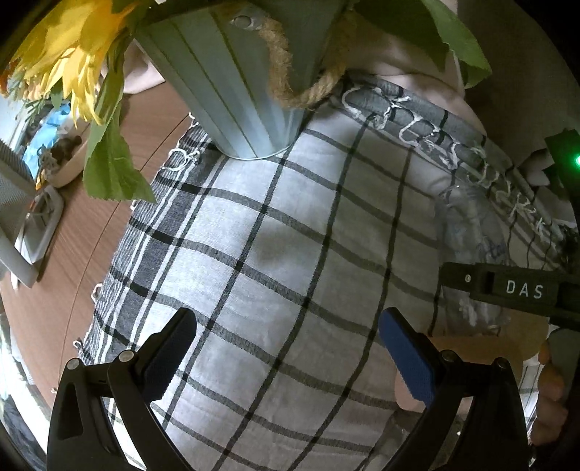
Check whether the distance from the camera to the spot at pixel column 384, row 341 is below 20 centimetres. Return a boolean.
true
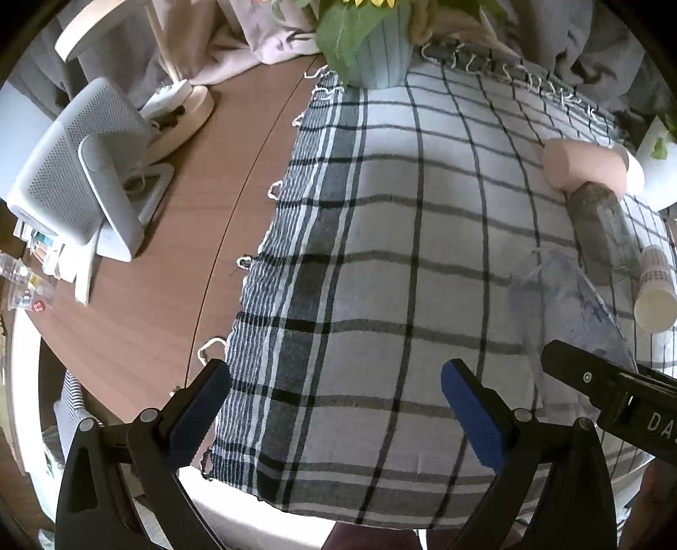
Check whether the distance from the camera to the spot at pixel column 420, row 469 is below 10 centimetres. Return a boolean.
false
